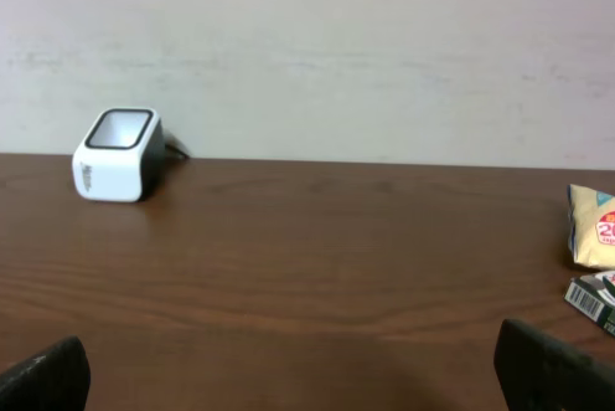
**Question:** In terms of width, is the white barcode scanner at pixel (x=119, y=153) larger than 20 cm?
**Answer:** No

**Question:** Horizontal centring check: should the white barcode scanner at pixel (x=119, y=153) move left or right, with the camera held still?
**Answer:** Right

